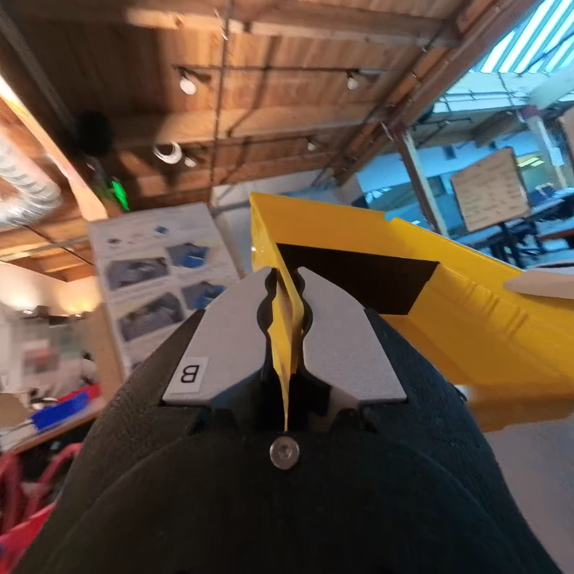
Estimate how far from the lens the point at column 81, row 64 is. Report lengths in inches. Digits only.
83.4
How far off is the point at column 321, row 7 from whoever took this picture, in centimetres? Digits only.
233.2
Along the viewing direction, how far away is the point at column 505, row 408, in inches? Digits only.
5.6
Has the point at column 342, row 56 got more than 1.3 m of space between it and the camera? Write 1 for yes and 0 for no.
1
